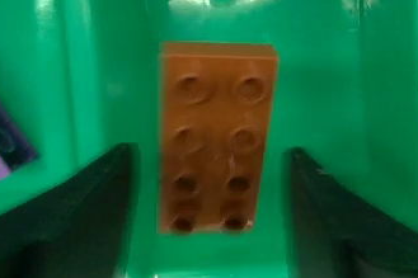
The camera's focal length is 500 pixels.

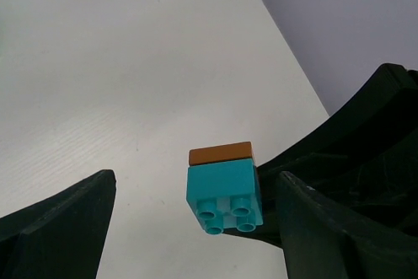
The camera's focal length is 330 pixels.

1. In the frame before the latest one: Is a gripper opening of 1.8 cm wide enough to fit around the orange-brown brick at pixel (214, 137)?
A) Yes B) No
B) No
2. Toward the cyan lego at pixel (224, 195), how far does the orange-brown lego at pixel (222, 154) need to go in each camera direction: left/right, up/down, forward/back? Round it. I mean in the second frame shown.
Right: 0 cm, down: 2 cm and back: 2 cm
